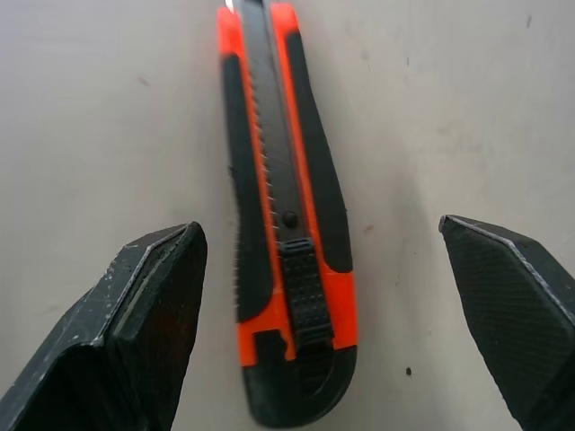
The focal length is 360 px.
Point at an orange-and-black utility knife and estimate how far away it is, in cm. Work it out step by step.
Position in the image: (296, 295)
Edge pixels: (239, 215), (345, 208)
Span in the image = √((345 - 239)² + (215 - 208)²) = 106 px
Actual span ≈ 3.3 cm
Distance = focal length · actual span / span in the image = 360 · 3.3 / 106 = 11.2 cm
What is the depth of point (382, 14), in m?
0.14
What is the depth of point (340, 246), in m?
0.11
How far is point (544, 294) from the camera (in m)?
0.06
